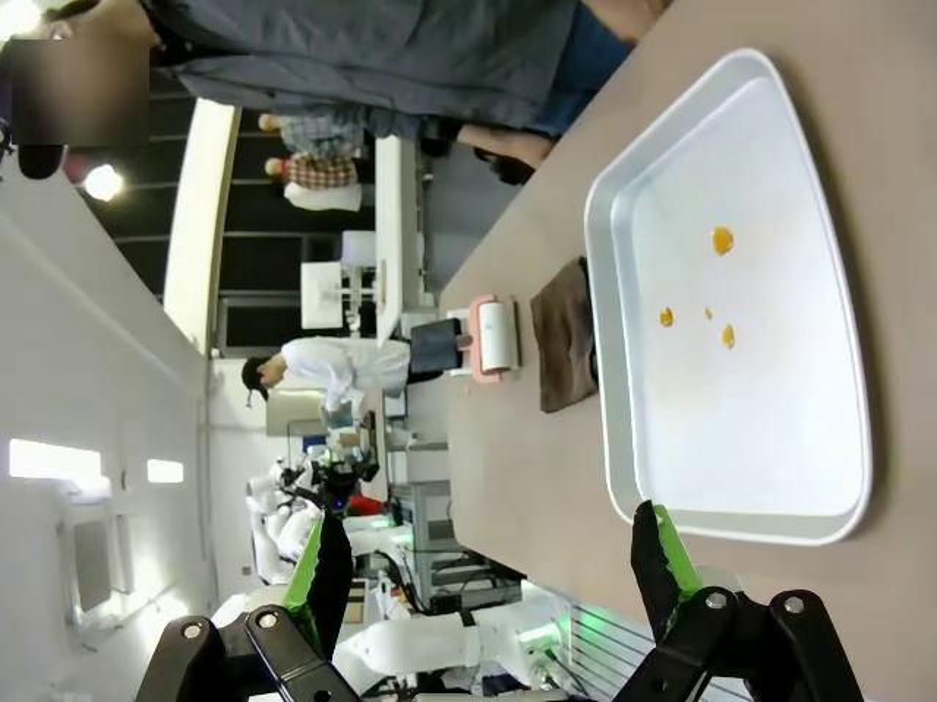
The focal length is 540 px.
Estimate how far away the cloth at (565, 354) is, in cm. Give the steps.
True span ≈ 16.4 cm
Edges: (557, 276), (570, 404)
Span in the image = √((570 − 557)² + (404 − 276)²) = 129 px
Distance from the camera = focal length × true span ÷ span in the image = 540 × 16.4 ÷ 129 = 68.7 cm
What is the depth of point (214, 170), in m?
6.093
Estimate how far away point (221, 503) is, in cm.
572.1
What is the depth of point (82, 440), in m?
2.562
